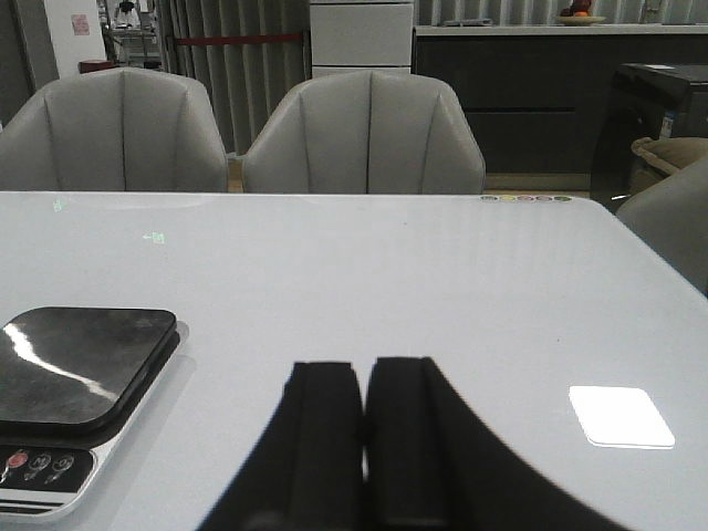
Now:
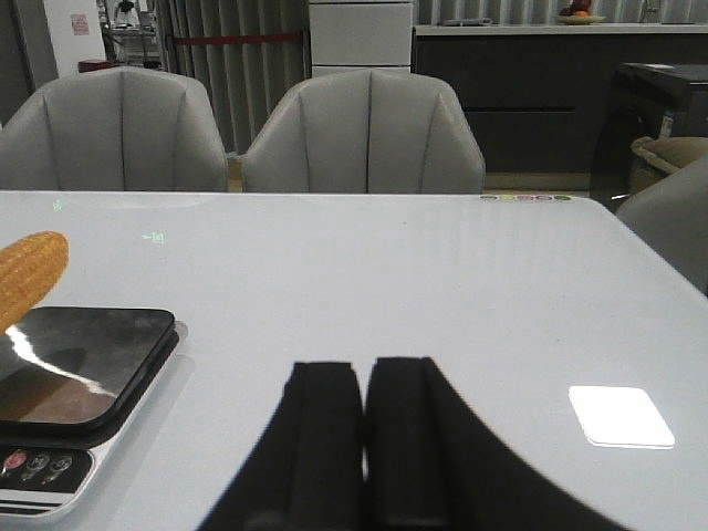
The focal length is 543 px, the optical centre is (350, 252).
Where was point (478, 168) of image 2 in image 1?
[478, 169]
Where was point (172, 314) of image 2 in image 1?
[173, 315]
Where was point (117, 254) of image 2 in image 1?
[118, 255]
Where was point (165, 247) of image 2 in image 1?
[166, 247]
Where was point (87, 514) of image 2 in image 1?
[89, 514]
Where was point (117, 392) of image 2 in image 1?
[119, 392]
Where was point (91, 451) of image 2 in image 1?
[93, 451]
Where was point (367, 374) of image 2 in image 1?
[367, 374]
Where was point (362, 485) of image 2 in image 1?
on the gripper
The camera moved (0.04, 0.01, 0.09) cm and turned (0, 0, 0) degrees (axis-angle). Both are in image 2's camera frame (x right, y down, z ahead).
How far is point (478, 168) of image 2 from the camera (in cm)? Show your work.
Same point in image 1: (478, 169)
Lens distortion: small
With the camera's turn undone = (478, 169) rotated by (0, 0, 0) degrees = (478, 169)
Disparity in y = 169 - 168 = 1 px, too small to triangulate
Depth by eye ~ 100.0 cm
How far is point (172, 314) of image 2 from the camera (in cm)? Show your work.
Same point in image 1: (173, 315)
Lens distortion: small
With the camera's turn undone = (173, 315) rotated by (0, 0, 0) degrees = (173, 315)
Disparity in x = 173 - 172 = 1 px, too small to triangulate
Depth by eye ~ 45.3 cm
